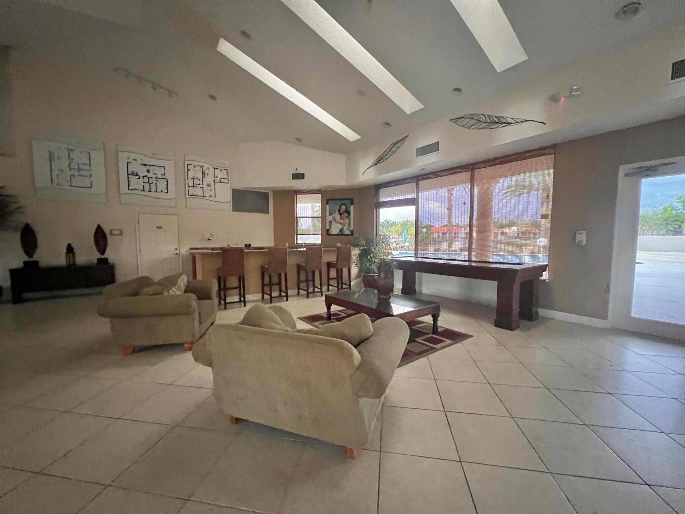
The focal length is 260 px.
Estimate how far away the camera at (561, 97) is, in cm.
355.4
